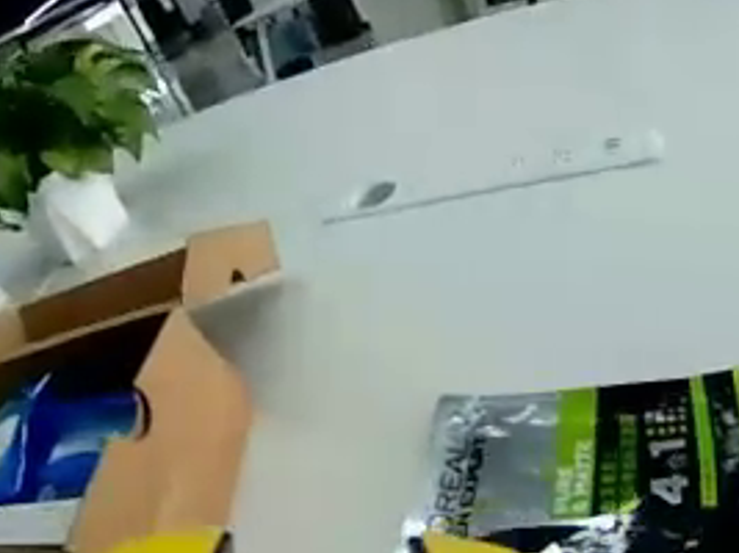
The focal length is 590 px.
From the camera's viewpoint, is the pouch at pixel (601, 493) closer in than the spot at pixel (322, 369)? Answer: yes
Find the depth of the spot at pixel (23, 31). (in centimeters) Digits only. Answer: 501.3
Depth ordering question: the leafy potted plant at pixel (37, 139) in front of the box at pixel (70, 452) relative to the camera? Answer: no
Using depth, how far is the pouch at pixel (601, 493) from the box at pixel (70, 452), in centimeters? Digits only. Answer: 27.0
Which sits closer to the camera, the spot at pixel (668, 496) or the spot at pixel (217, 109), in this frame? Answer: spot at pixel (668, 496)
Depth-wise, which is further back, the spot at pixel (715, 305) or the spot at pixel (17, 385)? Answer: spot at pixel (17, 385)
